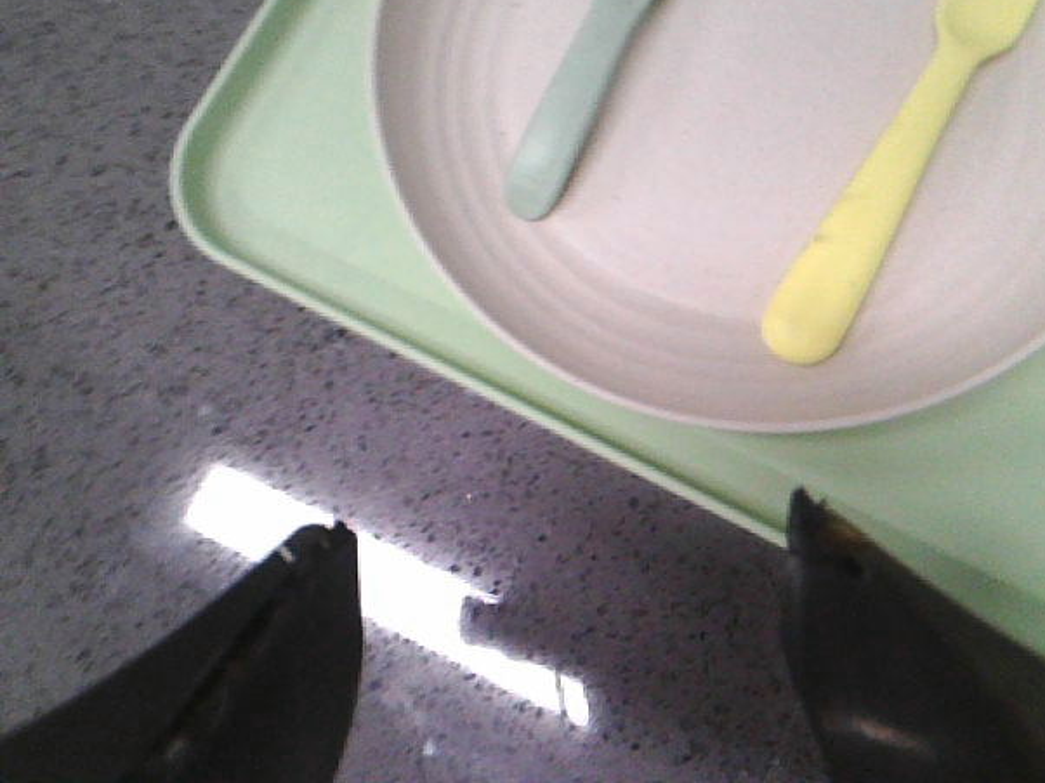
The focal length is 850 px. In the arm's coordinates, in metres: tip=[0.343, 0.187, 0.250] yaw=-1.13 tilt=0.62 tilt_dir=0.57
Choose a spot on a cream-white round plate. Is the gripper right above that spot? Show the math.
Cream-white round plate: at (773, 63)
Where the gripper would land: (612, 576)
Gap right in the picture: about 0.057 m
Gap up in the picture: about 0.156 m
Picture right, in the arm's axes = (cos(yaw), sin(yaw)) = (cos(-1.13), sin(-1.13)) = (0.427, -0.904)
Picture up, in the arm's axes = (-sin(yaw), cos(yaw)) = (0.904, 0.427)
Move = gap right * picture right + gap up * picture up = 0.057 * (0.427, -0.904) + 0.156 * (0.904, 0.427) = (0.165, 0.015) m
Target = tip + move = (0.343, 0.187) + (0.165, 0.015) = (0.508, 0.202) m
Length of the move = sqrt(0.165^2 + 0.015^2) = 0.166 m
Lined up (within 0.02 m)? 0.166 >= 0.02, so no
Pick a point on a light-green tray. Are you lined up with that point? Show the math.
Light-green tray: at (981, 488)
Where the gripper would land: (612, 576)
Gap right in the picture: about 0.103 m
Gap up in the picture: about 0.022 m
Picture right, in the arm's axes = (cos(yaw), sin(yaw)) = (cos(-1.13), sin(-1.13)) = (0.427, -0.904)
Picture up, in the arm's axes = (-sin(yaw), cos(yaw)) = (0.904, 0.427)
Move = gap right * picture right + gap up * picture up = 0.103 * (0.427, -0.904) + 0.022 * (0.904, 0.427) = (0.064, -0.084) m
Target = tip + move = (0.343, 0.187) + (0.064, -0.084) = (0.407, 0.103) m
Length of the move = sqrt(0.064^2 + (-0.084)^2) = 0.106 m
Lined up (within 0.02 m)? 0.106 >= 0.02, so no
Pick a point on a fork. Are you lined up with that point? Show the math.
Fork: at (985, 9)
Where the gripper would land: (612, 576)
Gap right in the picture: about 0.121 m
Gap up in the picture: about 0.166 m
Picture right, in the arm's axes = (cos(yaw), sin(yaw)) = (cos(-1.13), sin(-1.13)) = (0.427, -0.904)
Picture up, in the arm's axes = (-sin(yaw), cos(yaw)) = (0.904, 0.427)
Move = gap right * picture right + gap up * picture up = 0.121 * (0.427, -0.904) + 0.166 * (0.904, 0.427) = (0.202, -0.039) m
Target = tip + move = (0.343, 0.187) + (0.202, -0.039) = (0.545, 0.148) m
Length of the move = sqrt(0.202^2 + (-0.039)^2) = 0.206 m
Lined up (within 0.02 m)? 0.206 >= 0.02, so no
